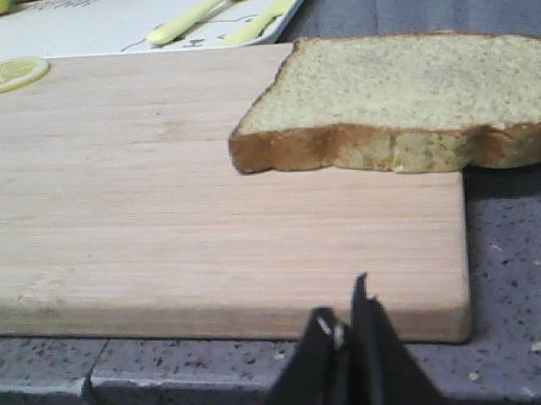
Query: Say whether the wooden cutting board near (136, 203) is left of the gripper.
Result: yes
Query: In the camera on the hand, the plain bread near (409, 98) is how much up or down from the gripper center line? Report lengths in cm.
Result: 1.6cm up
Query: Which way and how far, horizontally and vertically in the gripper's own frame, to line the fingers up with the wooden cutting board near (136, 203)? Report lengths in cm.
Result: 8.7cm left / 2.2cm down
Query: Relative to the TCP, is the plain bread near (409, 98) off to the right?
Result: yes
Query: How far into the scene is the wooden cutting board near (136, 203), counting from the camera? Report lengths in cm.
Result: 24.8cm
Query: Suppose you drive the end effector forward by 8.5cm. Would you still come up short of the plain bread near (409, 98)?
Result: yes
